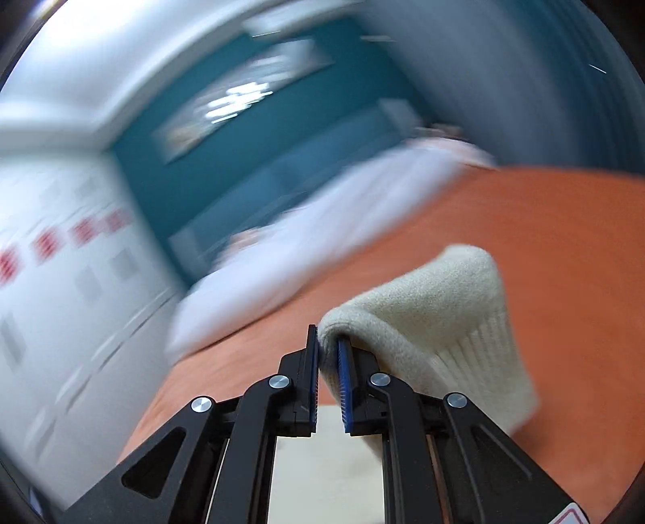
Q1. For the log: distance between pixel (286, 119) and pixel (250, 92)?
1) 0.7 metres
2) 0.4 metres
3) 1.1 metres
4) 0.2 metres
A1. 2

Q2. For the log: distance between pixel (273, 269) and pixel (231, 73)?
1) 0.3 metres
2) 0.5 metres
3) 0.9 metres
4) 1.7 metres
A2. 4

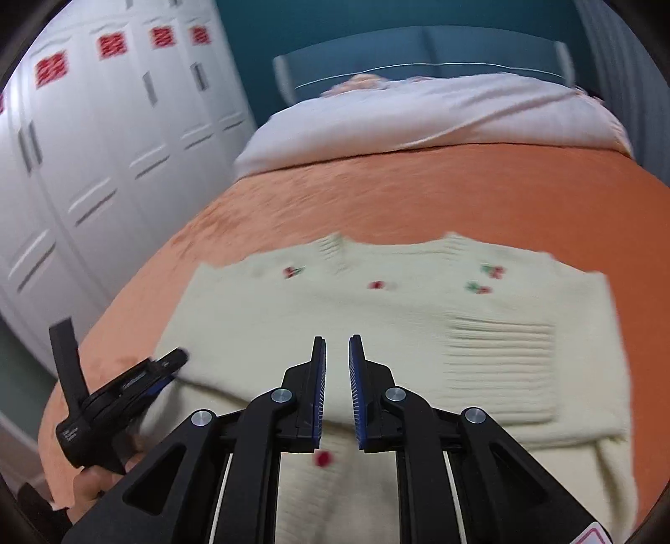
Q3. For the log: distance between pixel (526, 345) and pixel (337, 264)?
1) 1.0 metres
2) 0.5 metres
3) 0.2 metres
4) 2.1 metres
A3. 3

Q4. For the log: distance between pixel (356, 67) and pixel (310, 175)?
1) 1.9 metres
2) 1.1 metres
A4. 2

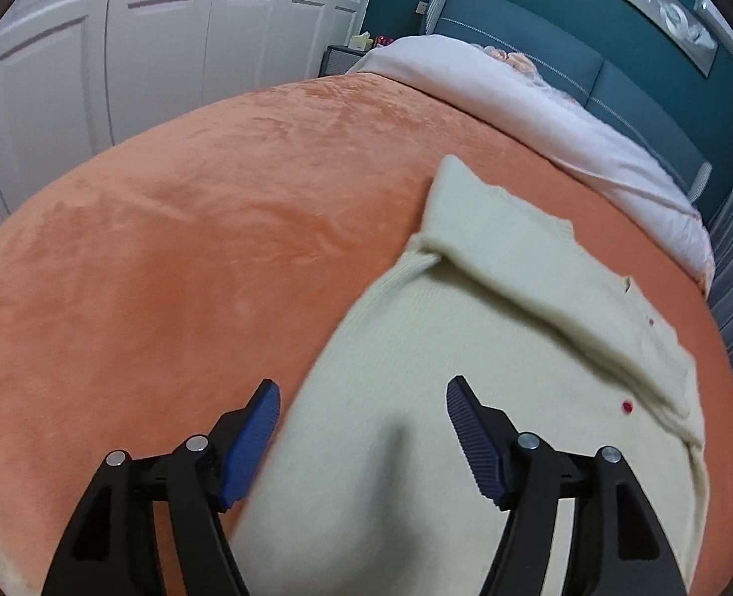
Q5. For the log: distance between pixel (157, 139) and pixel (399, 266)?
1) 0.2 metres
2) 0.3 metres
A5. 2

